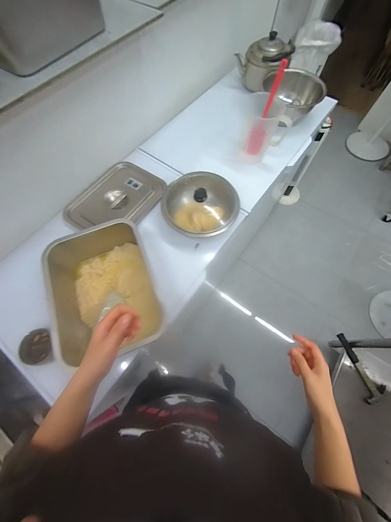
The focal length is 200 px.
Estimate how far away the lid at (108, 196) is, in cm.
76.5
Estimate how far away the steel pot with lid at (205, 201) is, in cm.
69.4
